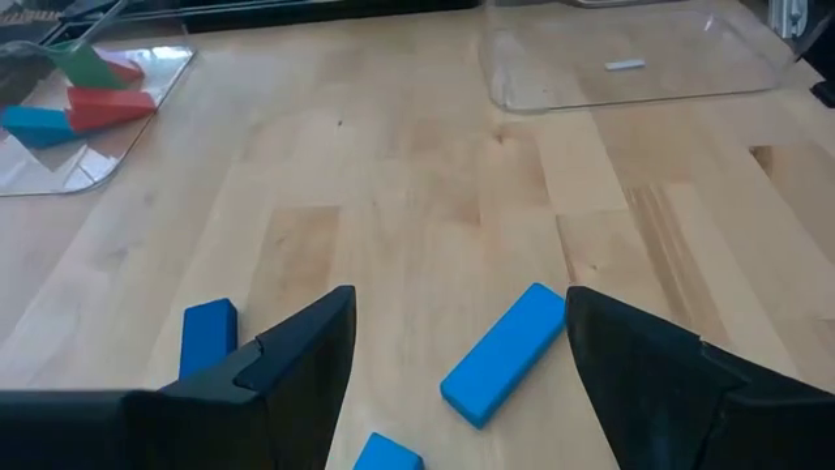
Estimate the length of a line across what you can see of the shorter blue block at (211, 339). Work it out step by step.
Actual size ≈ 2.9 cm
Endpoints: (180, 338), (236, 341)
Size in the image = √((236 - 180)² + (341 - 338)²) = 56 px
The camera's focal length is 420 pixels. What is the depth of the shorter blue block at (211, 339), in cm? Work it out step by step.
Distance from the camera = focal length · actual size / size in the image = 420 · 2.9 / 56 = 21.8 cm
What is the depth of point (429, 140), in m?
0.326
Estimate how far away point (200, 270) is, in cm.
26.6
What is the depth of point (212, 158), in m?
0.337
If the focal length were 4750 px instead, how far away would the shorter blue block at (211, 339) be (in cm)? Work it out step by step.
Distance from the camera = focal length · actual size / size in the image = 4750 · 2.9 / 56 = 246.0 cm
